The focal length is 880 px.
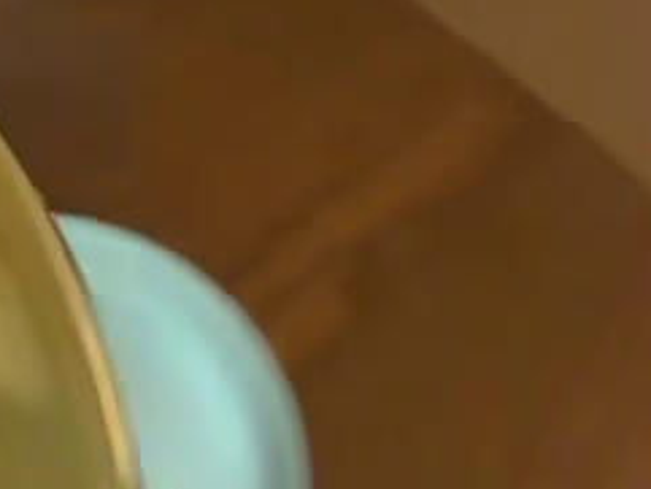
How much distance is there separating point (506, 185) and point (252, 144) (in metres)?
0.130

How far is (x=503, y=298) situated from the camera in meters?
0.420

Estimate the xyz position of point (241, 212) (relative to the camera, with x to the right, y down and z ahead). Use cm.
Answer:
(-3.8, -1.5, 39.6)

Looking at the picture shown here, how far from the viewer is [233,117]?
0.427m

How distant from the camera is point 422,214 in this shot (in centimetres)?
43.1

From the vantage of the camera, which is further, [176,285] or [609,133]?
[609,133]

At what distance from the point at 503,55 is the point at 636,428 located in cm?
21.8

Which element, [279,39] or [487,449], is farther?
[279,39]

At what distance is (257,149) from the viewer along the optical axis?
42.0cm

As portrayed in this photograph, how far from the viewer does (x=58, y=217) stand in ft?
1.167

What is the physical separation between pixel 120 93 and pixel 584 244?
0.236 metres

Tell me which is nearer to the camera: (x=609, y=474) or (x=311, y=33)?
(x=609, y=474)

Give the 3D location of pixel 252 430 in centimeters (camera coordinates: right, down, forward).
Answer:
(-2.8, 7.0, 32.9)

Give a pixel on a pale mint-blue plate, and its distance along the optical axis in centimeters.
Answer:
(206, 425), 32.4 centimeters

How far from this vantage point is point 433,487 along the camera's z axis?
35.3 centimetres

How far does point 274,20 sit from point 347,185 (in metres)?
0.111

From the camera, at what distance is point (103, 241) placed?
1.132 feet

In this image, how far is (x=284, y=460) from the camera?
32.7 centimetres
